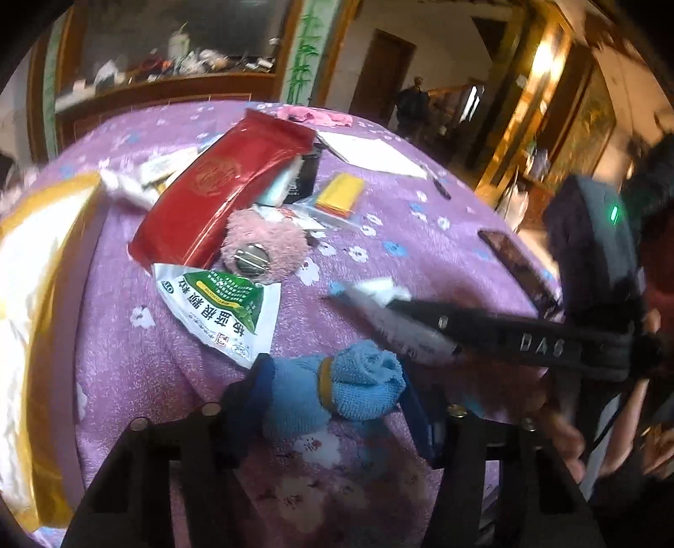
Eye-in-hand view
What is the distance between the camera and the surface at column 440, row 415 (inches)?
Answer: 2.9 inches.
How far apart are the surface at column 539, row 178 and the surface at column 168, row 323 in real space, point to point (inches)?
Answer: 125.8 inches.
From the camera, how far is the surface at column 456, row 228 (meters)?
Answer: 0.321 meters.
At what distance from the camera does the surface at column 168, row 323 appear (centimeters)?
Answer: 13.6 centimeters.
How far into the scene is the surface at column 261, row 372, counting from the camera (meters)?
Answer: 0.098 meters.
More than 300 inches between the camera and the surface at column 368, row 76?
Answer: Nope.
